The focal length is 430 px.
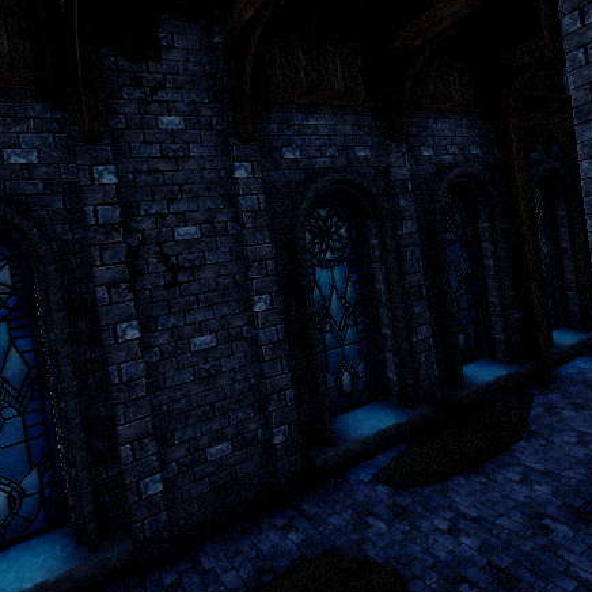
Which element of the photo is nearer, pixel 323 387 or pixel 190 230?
pixel 190 230

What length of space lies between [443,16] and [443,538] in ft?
23.3

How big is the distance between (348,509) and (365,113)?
6.21m

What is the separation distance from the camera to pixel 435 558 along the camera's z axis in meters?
5.18

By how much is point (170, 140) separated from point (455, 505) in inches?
242

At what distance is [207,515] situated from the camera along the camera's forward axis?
616 cm

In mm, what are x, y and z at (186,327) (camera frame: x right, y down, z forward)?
(-1455, 395, 5911)

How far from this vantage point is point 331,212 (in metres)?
7.48

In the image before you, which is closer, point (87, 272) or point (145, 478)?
point (87, 272)

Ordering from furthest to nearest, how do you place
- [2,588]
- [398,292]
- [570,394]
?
[570,394], [398,292], [2,588]

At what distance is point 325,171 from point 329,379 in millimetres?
3487

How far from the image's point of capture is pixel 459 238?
911 centimetres

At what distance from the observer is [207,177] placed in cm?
595

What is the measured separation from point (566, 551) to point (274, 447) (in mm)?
3664

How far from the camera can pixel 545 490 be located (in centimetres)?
601

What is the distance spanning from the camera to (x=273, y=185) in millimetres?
6462

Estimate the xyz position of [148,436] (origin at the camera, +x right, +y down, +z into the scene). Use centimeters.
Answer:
(-183, 171, 567)

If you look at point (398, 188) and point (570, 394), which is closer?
point (398, 188)

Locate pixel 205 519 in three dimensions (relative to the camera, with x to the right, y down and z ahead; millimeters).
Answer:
(-1194, 2926, 6159)

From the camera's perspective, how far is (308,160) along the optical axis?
6.75 m

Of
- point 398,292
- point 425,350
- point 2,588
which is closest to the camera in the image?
point 2,588

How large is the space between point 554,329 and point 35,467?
1104 centimetres

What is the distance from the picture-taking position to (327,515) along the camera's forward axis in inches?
246
